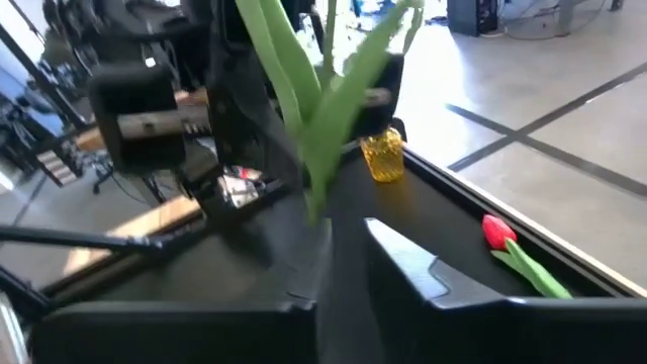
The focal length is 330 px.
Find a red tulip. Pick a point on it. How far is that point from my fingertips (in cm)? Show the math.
Where the fingertips would meet: pixel (353, 235), depth ~ 10.9 cm
Red tulip: pixel (497, 232), depth ~ 42.3 cm
Ahead = object depth - fingertip depth = 42.3 - 10.9 = 31.4 cm
Right of the fingertips ~ 21.8 cm
Down from the fingertips ~ 5.2 cm
Straight-line distance = sqrt(ahead**2 + right**2 + down**2) = sqrt(31.4**2 + 21.8**2 + 5.2**2) = 38.6 cm
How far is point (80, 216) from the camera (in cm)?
259.0
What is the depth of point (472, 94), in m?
2.363
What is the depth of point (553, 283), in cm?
35.7
